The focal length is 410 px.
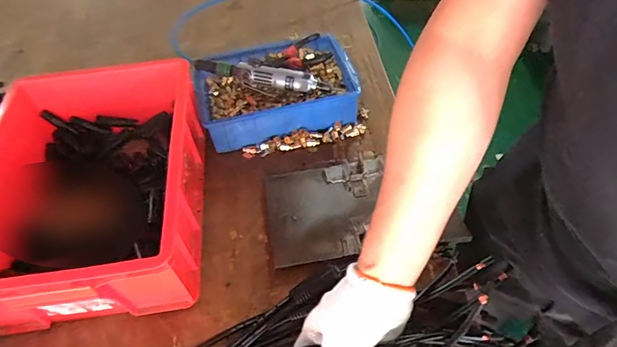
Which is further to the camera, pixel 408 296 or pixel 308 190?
pixel 308 190

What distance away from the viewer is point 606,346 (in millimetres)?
439

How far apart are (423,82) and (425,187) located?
0.320 ft

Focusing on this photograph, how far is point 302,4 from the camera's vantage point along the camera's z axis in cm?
105.1

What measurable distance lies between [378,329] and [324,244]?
23.9 centimetres

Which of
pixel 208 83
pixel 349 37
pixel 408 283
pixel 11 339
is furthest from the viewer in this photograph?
pixel 349 37

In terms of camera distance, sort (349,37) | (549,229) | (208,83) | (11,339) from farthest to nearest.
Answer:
(349,37) → (208,83) → (11,339) → (549,229)

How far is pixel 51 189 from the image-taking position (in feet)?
2.107

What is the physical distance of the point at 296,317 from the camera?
553mm

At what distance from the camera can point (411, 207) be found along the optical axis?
38.5 cm

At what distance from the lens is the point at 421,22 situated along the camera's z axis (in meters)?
2.460

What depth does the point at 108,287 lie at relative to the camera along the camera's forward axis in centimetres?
49.9

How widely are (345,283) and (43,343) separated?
44.8cm

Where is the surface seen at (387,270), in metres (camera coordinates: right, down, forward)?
(0.073, 0.090, 0.383)

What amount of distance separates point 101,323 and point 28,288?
13.6 centimetres

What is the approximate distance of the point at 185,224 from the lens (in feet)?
1.917

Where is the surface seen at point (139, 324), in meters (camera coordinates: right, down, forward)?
(-0.234, 0.210, 0.576)

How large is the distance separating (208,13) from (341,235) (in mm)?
707

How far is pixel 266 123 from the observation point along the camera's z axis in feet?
2.432

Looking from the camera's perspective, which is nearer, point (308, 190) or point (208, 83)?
point (308, 190)

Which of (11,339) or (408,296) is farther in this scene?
(11,339)

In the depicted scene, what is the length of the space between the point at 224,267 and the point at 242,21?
25.20 inches

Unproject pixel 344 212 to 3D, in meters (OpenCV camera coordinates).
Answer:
(0.057, 0.062, 0.656)
